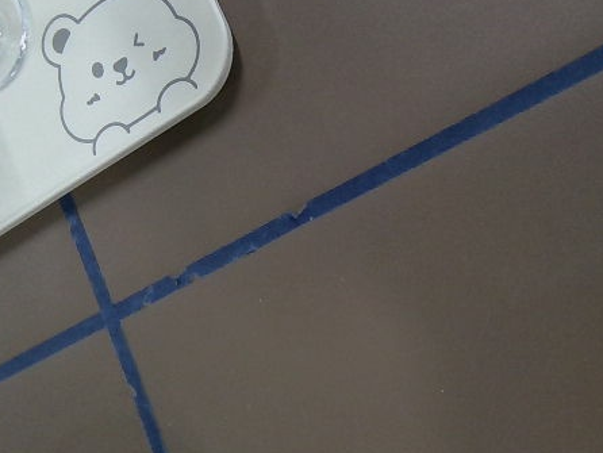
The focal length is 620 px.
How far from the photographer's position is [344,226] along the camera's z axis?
0.314m

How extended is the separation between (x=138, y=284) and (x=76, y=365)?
0.217 feet

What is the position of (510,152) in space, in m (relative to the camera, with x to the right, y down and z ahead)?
(0.096, -0.034, 0.281)

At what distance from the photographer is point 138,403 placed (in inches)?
14.33

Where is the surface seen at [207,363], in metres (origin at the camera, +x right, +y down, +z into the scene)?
(-0.051, 0.074, 0.346)

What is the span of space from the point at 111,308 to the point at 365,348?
155 millimetres

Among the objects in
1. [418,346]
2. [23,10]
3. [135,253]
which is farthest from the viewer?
[23,10]

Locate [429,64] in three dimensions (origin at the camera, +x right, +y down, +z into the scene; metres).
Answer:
(0.061, -0.078, 0.295)

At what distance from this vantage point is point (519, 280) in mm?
280

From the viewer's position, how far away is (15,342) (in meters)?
0.401

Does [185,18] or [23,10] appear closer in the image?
[185,18]

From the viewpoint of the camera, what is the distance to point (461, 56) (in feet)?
0.947

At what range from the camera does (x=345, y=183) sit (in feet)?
1.026

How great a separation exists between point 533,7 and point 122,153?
0.750 ft

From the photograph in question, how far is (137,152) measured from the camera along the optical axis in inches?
14.28

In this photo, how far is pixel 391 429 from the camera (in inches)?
12.04

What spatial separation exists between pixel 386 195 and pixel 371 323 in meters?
0.064

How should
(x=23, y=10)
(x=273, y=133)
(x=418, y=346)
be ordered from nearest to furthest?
(x=418, y=346), (x=273, y=133), (x=23, y=10)

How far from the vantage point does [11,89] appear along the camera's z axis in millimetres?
399

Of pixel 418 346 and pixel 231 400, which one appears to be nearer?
pixel 418 346

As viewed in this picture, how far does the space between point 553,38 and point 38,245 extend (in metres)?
0.314

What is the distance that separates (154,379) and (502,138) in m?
0.228
